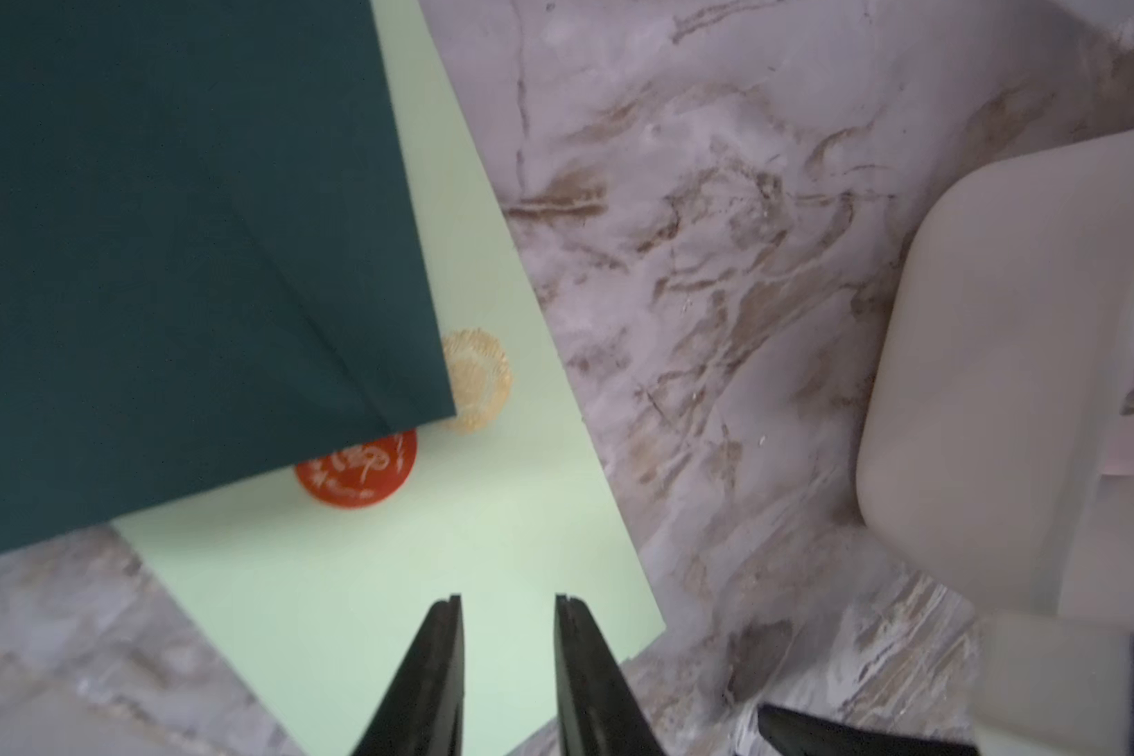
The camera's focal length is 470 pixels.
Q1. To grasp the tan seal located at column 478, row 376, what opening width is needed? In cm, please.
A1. Just about 1.7 centimetres.

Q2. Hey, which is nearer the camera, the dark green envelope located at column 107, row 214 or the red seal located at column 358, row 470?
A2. That would be the dark green envelope.

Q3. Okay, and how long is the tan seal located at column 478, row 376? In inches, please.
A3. My estimate is 1.0 inches.

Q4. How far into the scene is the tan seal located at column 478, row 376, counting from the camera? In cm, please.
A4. That's 12.7 centimetres.

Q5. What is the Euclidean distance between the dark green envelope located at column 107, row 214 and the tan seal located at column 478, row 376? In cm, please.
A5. Looks like 8.5 centimetres.

